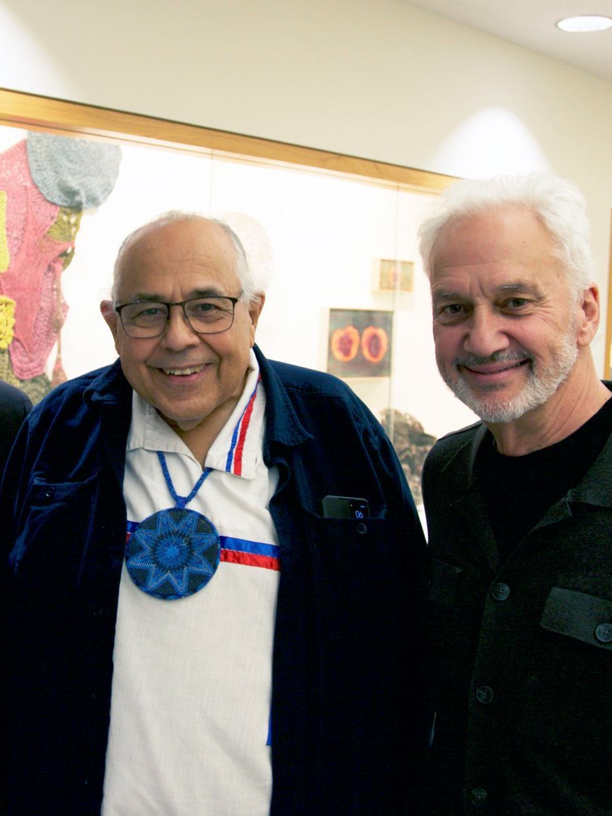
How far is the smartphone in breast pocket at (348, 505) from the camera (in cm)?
154.5
